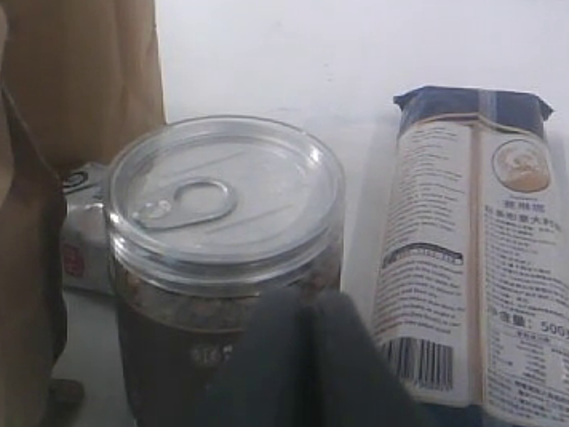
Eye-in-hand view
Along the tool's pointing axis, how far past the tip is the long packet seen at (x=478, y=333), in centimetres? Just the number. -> 17.7
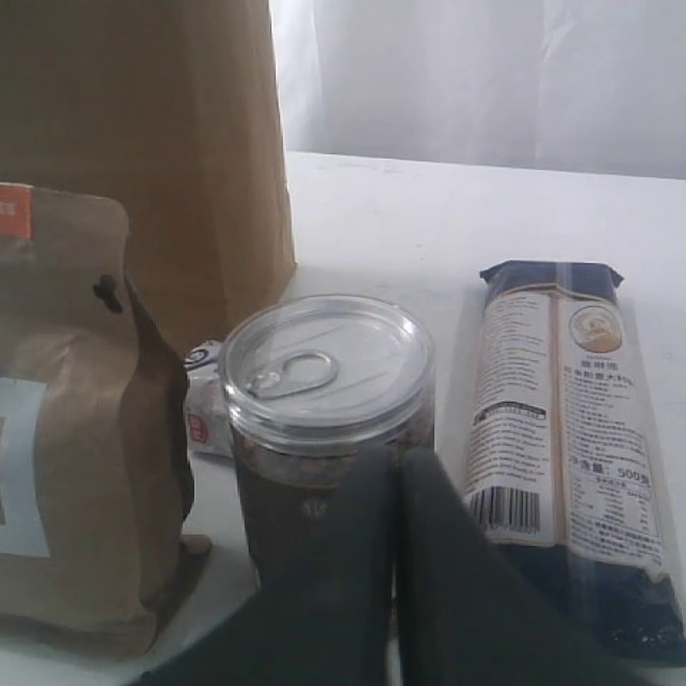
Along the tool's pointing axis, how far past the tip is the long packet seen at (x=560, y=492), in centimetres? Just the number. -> 17.0
